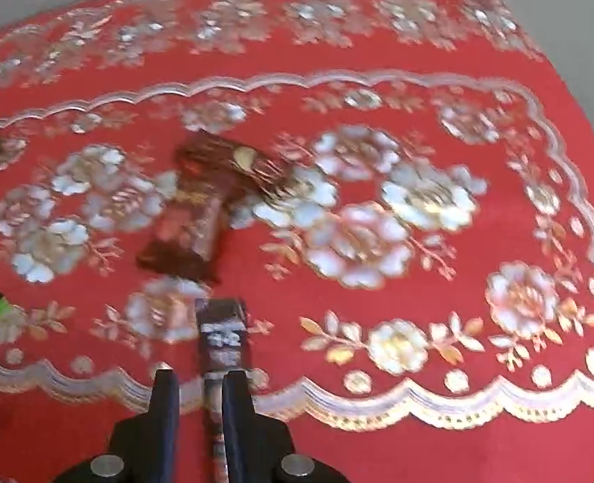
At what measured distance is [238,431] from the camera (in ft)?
0.29

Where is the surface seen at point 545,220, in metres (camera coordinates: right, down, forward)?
(0.167, -0.018, 0.250)

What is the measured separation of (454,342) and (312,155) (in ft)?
0.50

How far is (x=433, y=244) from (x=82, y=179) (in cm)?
25.0

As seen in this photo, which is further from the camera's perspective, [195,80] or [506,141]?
[195,80]

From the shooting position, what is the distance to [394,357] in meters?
0.21

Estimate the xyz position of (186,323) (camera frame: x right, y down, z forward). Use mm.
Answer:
(-59, 44, 221)

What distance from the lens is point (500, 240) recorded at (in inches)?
9.56

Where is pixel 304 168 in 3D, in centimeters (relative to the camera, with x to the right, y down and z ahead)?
(0.6, -4.8, 28.2)

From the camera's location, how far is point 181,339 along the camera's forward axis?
21.6 centimetres

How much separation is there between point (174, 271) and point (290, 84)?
0.635 ft

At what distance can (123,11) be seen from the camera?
0.48 metres

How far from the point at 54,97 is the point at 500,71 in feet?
1.43

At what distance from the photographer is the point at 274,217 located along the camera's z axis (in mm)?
260

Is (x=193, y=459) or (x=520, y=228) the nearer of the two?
(x=193, y=459)

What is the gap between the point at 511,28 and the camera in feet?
1.31

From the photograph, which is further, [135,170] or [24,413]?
[135,170]

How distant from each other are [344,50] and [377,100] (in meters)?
0.08

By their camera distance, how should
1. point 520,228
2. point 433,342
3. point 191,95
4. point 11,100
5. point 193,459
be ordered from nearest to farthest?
point 193,459 → point 433,342 → point 520,228 → point 191,95 → point 11,100

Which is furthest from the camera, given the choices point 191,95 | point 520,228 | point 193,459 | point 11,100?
point 11,100

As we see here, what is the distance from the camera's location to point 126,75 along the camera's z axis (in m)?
0.37

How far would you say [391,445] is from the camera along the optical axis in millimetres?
181

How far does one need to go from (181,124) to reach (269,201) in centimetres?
11.1
